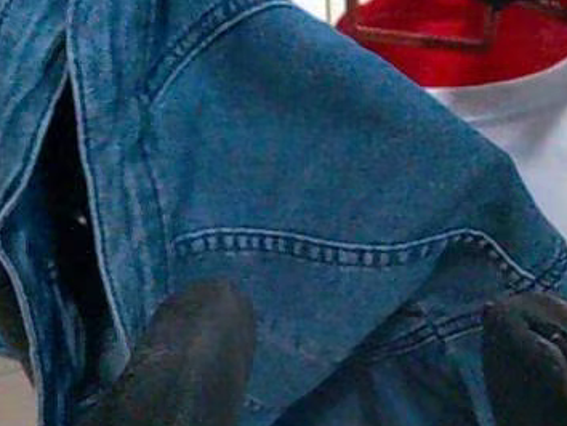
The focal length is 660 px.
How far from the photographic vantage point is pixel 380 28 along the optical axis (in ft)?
1.41

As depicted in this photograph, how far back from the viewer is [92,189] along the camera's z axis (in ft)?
0.85

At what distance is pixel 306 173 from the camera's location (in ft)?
0.91

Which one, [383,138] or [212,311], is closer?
[212,311]

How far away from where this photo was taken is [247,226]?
0.29m

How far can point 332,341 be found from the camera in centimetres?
30.6

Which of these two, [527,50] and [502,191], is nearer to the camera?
[502,191]

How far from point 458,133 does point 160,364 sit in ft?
0.66

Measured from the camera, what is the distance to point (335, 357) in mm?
310

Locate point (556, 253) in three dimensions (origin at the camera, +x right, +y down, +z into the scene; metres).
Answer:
(0.117, 0.018, 0.274)

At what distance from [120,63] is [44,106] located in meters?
0.03

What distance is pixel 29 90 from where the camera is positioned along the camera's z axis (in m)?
0.26

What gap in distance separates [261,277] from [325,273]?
29 mm

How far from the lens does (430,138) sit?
10.11 inches

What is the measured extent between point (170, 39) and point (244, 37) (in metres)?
0.03

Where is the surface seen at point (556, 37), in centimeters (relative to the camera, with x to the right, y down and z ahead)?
(14.5, -9.2, 34.8)

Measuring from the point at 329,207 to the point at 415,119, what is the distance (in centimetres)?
5.2

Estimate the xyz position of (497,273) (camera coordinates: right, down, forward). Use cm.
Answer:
(9.4, 2.7, 28.1)

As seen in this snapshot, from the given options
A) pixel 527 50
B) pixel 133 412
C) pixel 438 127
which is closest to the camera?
pixel 133 412

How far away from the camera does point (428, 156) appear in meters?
0.26

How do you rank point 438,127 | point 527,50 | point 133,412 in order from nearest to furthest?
1. point 133,412
2. point 438,127
3. point 527,50

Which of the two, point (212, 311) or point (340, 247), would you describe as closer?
point (212, 311)

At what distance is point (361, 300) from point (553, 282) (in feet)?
0.28
